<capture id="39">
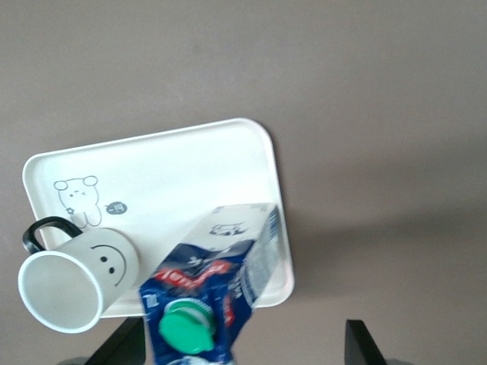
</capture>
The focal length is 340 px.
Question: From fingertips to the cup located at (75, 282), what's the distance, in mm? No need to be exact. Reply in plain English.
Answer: It measures 335 mm.

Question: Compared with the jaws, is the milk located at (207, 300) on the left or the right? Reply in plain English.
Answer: I'm going with left.

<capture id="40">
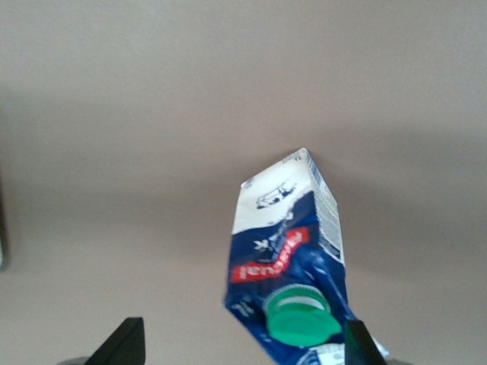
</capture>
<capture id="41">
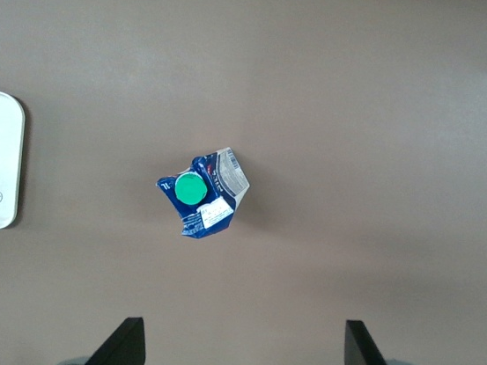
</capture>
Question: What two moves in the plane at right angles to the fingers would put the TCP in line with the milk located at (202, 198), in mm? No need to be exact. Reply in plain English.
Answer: It needs 58 mm left and 43 mm up.

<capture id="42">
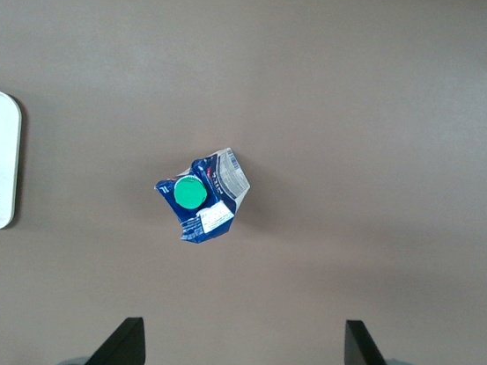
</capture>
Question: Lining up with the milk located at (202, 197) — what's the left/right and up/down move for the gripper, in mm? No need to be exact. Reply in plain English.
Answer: Just 56 mm left and 46 mm up.

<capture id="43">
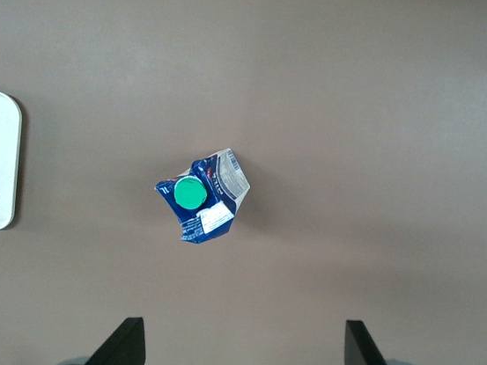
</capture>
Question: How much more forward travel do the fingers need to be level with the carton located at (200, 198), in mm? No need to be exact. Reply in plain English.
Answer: Roughly 181 mm ahead of the tips.

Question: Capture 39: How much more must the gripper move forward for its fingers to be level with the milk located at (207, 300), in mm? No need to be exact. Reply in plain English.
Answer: The milk located at (207, 300): 48 mm.

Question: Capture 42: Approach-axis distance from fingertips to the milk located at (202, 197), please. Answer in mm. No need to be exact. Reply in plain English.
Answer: Close to 182 mm.

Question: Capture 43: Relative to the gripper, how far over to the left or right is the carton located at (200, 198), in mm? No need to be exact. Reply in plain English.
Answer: 57 mm left, approximately.

